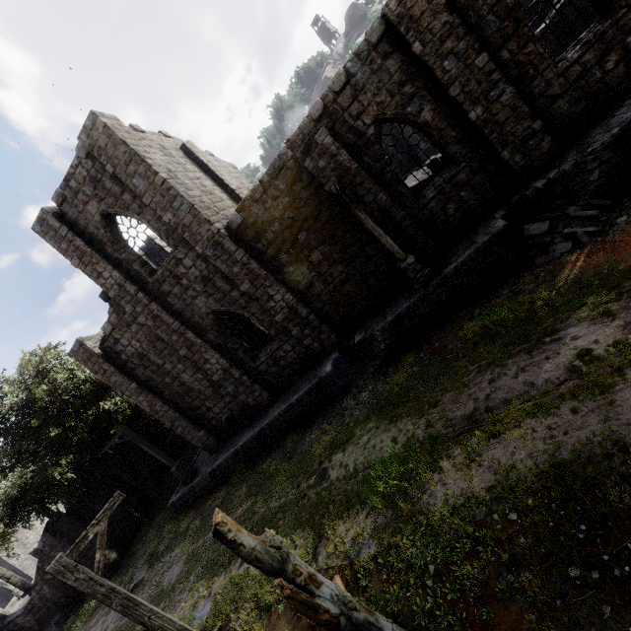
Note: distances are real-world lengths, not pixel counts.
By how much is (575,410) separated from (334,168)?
9.67 m

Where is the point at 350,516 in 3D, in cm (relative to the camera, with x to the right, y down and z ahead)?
(88, 502, 790)

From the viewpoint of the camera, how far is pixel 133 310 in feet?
47.1

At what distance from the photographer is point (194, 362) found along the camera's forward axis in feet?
49.7

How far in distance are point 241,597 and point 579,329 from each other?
11.0 m

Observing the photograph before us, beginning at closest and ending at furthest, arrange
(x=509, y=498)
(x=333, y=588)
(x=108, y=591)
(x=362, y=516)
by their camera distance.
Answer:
(x=333, y=588) < (x=509, y=498) < (x=108, y=591) < (x=362, y=516)

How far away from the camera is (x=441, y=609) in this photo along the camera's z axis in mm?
5098

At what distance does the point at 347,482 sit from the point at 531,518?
16.0 feet

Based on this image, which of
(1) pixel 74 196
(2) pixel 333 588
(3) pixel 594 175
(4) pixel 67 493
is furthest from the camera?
(4) pixel 67 493

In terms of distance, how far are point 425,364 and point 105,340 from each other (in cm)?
1511

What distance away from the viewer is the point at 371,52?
998 centimetres

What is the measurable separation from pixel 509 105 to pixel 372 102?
13.9 ft

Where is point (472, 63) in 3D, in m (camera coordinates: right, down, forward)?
(4.75, -7.60, 9.52)

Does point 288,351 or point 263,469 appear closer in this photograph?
point 263,469

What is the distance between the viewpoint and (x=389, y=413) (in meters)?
9.58

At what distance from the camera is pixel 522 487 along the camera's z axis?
17.8 feet

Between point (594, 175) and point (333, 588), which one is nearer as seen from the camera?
point (333, 588)

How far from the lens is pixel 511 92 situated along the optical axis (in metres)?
9.65

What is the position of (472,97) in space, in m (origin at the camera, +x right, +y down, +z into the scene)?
(4.91, -6.82, 9.85)

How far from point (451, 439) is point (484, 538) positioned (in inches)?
82.7

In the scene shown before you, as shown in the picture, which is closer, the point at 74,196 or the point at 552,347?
the point at 552,347

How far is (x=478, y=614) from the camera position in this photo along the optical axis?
4695 mm

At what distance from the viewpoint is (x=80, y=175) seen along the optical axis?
41.5ft
